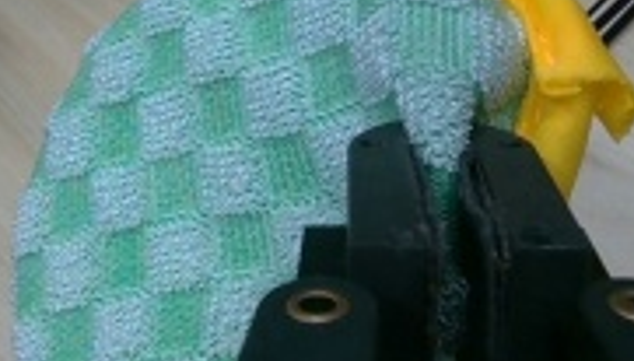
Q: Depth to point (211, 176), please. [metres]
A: 0.140 metres.
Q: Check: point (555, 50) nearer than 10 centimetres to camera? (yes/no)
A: No.
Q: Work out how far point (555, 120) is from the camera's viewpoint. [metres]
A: 0.130 metres.
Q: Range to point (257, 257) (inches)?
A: 5.0 inches.
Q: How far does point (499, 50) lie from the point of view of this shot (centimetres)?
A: 11.6 centimetres.
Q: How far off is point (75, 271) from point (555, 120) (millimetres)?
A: 96 millimetres.
